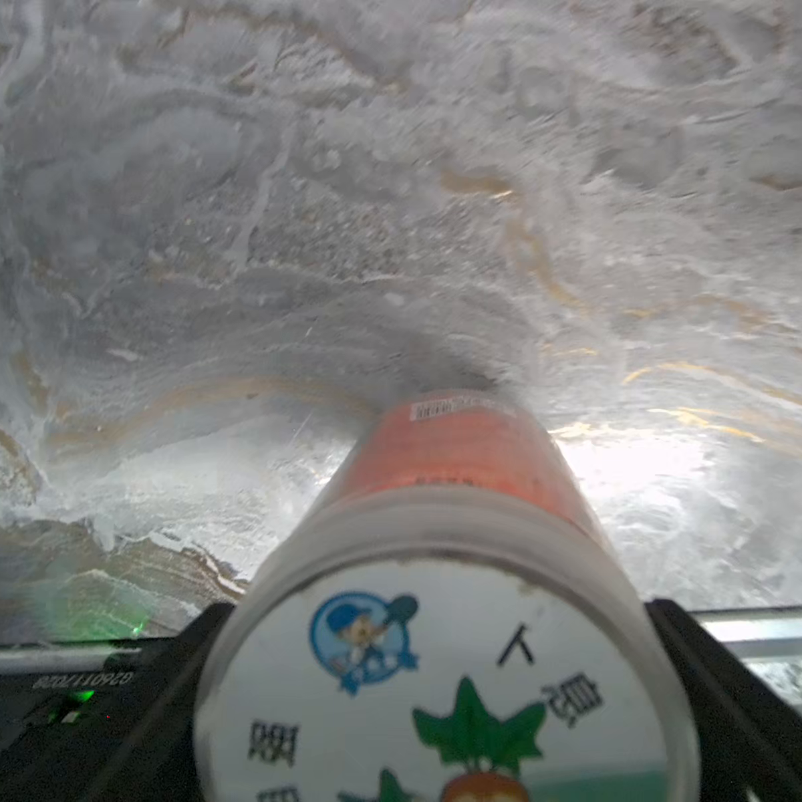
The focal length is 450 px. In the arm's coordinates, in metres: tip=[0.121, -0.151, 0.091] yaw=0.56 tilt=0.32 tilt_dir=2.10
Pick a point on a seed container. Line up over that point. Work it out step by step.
Seed container: at (435, 694)
Going straight down, the gripper lands at: (443, 630)
Offset right in the image ≈ -0.001 m
Offset up in the image ≈ 0.016 m (measured in the arm's xy plane; from this camera angle, the point appears below the landing spot)
Image right, in the arm's axes = (cos(yaw), sin(yaw)) = (cos(0.56), sin(0.56)) = (0.847, 0.531)
Image up, in the arm's axes = (-sin(yaw), cos(yaw)) = (-0.531, 0.847)
Move = offset right · image right + offset up · image up = -0.001 · (0.847, 0.531) + 0.016 · (-0.531, 0.847) = (-0.009, 0.013) m
New position = tip + move = (0.121, -0.151) + (-0.009, 0.013) = (0.112, -0.138) m
Distance to move = √((-0.009)² + 0.013²) = 0.016 m
Already lined up (within 0.02 m)? 0.016 < 0.02, so yes
